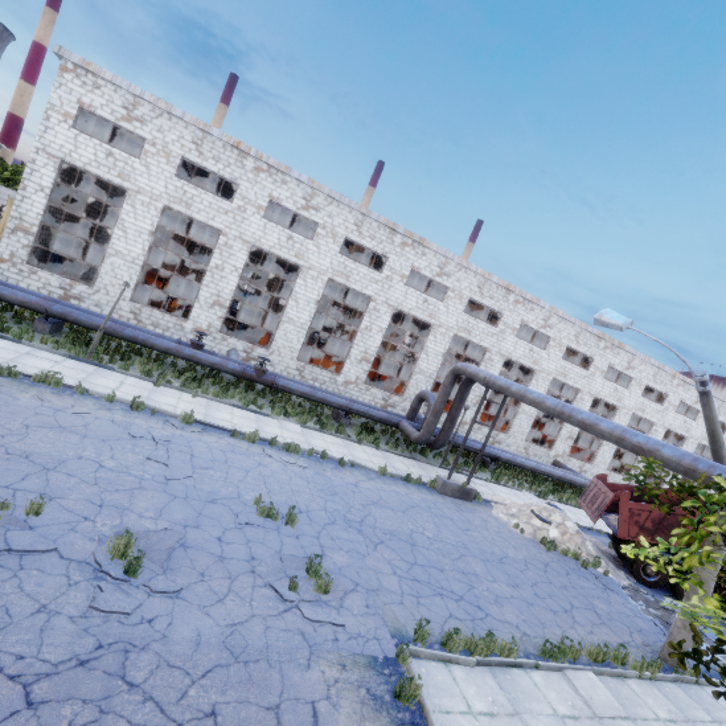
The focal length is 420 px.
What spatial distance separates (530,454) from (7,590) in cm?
3113

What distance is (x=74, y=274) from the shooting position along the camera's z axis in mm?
31007

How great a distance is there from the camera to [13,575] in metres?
6.23

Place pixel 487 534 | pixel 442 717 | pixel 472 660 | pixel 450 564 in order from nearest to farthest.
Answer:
pixel 442 717 < pixel 472 660 < pixel 450 564 < pixel 487 534

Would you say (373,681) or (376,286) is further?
(376,286)

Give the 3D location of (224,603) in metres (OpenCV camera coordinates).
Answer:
(-2.33, 4.06, 7.22)

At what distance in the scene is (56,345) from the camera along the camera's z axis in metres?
15.8

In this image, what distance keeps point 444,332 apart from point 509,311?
497cm

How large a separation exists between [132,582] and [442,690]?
5460mm

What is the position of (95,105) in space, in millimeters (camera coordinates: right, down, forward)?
(-12221, -11845, 19752)

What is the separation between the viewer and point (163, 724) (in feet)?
16.6

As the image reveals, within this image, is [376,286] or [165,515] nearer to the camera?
[165,515]

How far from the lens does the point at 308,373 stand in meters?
25.2

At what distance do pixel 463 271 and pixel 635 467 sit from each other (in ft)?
75.6

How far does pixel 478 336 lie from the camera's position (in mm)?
28023

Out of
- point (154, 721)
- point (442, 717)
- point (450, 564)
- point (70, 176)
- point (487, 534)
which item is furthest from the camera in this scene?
point (70, 176)

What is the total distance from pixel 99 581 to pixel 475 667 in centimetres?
685

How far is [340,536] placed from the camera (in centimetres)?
1089

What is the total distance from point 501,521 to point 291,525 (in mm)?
10205

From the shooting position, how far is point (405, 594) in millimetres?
9503

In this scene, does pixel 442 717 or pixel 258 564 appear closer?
pixel 442 717

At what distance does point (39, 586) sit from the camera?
6.21m

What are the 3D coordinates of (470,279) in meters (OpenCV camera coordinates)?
(6.93, -5.36, 26.99)
